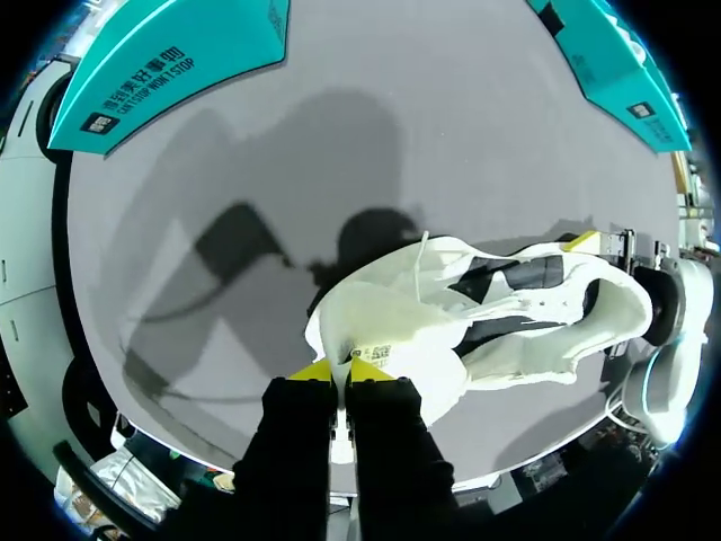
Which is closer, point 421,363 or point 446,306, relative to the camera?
point 421,363

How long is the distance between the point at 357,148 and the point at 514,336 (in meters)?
0.23

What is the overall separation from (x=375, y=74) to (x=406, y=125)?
6.4 cm

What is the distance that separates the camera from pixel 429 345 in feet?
0.41

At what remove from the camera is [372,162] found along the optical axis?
0.19 m

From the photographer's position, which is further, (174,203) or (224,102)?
(174,203)

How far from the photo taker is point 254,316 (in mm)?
220

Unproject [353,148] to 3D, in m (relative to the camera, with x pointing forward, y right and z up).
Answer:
(0.185, 0.001, 0.104)

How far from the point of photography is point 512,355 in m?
0.19

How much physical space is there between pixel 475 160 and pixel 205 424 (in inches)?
19.56

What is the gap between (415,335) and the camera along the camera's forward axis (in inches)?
4.88

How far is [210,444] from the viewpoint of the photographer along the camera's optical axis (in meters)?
0.28

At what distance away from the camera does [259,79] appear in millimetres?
176

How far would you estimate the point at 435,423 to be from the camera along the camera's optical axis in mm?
231

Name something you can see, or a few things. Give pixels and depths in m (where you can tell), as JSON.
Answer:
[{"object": "white tongue", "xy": [383, 327]}, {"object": "shoe", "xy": [530, 276], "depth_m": 0.185}]

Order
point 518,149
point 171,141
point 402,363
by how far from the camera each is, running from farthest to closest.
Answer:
1. point 171,141
2. point 518,149
3. point 402,363

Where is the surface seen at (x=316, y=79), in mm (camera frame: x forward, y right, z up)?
(173, -35, 183)

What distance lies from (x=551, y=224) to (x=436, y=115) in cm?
15.9
